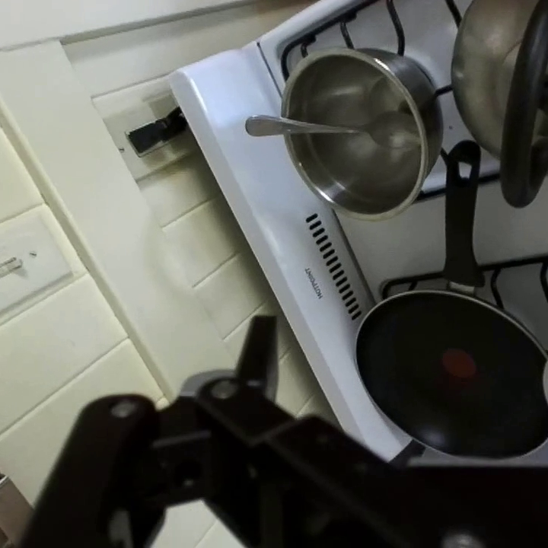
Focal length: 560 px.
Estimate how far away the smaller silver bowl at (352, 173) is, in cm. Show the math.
Physical size: about 16.3 cm
Edge pixels: (309, 186), (415, 61)
Apparent size = sqrt((415 - 309)^2 + (186 - 61)^2) = 164 px
Distance from the camera = focal length * physical size / apparent size = 560 * 16.3 / 164 = 55.7 cm
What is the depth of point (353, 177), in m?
0.611
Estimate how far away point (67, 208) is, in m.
0.561
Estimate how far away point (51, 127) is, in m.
0.568
